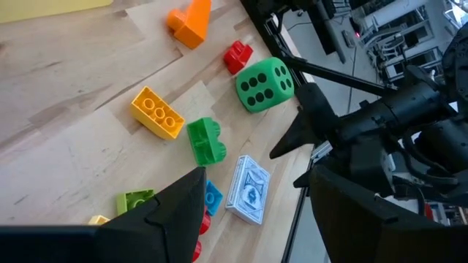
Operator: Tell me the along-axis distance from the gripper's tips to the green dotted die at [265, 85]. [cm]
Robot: Along the tool axis, the green dotted die at [265, 85] sits beyond the tool tip by 31.1 cm.
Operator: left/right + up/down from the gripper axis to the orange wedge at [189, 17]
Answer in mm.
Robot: The sideways and vertical offset from the gripper's axis to the orange wedge at [189, 17] is 80 mm to the left and 98 mm up.
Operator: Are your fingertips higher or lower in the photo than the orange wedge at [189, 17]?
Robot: In the photo, the fingertips appear lower than the orange wedge at [189, 17].
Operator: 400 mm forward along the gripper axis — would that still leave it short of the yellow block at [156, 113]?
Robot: No.
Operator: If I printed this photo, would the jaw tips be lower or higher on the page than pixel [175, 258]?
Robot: In the photo, the jaw tips appear higher than pixel [175, 258].
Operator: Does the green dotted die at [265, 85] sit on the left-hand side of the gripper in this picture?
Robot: No.
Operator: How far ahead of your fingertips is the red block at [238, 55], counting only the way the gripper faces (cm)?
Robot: Along the gripper's pointing direction, the red block at [238, 55] lies ahead of the fingertips by 35.6 cm.
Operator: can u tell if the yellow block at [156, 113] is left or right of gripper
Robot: Relative to the end effector, the yellow block at [156, 113] falls on the left.
